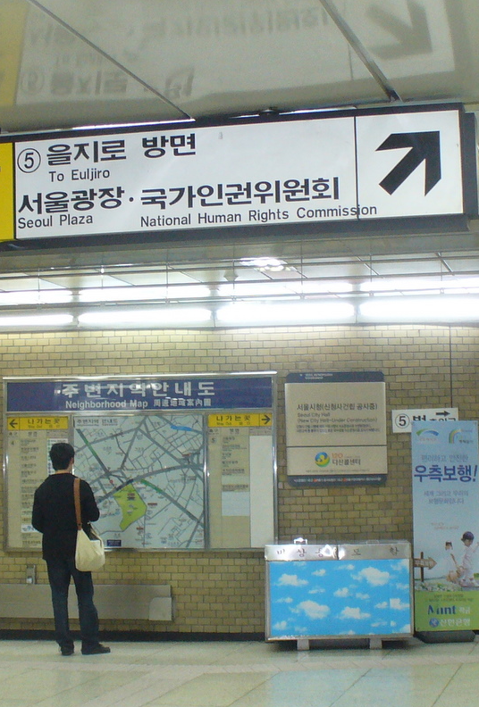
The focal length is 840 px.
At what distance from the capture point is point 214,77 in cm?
327

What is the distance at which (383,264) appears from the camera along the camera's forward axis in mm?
7729

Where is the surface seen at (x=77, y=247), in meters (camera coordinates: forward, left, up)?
(3.53, 0.68, 0.44)

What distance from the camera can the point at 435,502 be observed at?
821 cm

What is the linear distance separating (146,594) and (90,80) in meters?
6.28

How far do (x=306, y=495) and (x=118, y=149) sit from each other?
555cm

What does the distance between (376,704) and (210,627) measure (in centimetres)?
329

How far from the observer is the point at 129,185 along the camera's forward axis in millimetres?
3506

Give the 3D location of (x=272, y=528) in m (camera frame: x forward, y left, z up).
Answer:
(8.43, -0.33, -1.75)

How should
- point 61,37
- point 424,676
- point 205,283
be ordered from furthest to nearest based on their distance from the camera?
1. point 205,283
2. point 424,676
3. point 61,37

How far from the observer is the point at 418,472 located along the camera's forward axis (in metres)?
8.24

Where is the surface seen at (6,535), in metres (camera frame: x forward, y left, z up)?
(8.78, 2.43, -1.90)

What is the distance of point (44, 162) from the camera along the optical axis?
11.9 feet

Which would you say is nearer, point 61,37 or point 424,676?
point 61,37

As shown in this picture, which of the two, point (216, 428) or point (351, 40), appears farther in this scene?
point (216, 428)

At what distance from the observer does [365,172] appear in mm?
3320

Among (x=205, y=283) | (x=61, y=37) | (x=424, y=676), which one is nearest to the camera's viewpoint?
(x=61, y=37)

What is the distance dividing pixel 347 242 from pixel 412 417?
2.71m

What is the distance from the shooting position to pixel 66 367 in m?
8.87

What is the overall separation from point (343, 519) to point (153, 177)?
5688mm

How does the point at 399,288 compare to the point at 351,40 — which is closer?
the point at 351,40

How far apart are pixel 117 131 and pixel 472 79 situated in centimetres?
146

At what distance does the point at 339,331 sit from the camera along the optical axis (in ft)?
28.3
